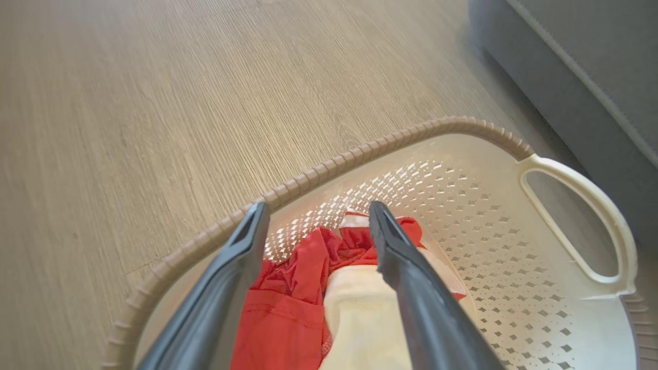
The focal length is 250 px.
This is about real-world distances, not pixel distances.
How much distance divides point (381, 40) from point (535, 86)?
0.245 metres

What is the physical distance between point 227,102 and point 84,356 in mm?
301

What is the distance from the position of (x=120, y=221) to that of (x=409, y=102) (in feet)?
1.313

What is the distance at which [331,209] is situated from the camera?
0.207m

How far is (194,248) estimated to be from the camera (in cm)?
12.7

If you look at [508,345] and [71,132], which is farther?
[71,132]

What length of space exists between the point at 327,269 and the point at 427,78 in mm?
348

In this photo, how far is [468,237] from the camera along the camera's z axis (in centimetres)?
25.5

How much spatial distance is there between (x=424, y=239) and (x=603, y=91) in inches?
11.03

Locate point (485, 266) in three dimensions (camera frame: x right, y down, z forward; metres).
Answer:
(0.160, 0.091, 0.249)

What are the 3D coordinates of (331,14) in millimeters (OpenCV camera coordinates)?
(10, -275, 422)

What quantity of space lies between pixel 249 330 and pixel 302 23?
0.421m

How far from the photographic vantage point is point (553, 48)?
12.25 inches

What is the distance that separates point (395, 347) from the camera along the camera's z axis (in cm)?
20.3

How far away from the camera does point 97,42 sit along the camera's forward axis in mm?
326

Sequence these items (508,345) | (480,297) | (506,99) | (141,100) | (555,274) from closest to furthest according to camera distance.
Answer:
(555,274), (508,345), (480,297), (141,100), (506,99)

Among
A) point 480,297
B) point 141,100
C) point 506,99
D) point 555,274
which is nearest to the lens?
point 555,274

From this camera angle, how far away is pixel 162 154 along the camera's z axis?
291 mm

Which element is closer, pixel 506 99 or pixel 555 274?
pixel 555 274

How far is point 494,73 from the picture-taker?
0.444 meters

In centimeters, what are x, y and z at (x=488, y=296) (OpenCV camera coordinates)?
(16.8, 12.5, 25.5)

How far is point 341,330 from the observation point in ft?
0.648
